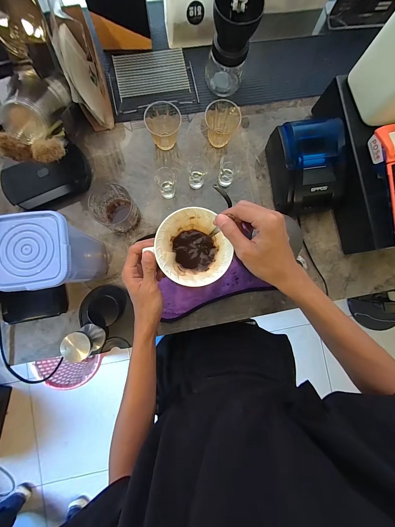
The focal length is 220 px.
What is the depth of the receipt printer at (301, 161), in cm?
48.1
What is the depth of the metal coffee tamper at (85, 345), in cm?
43.3
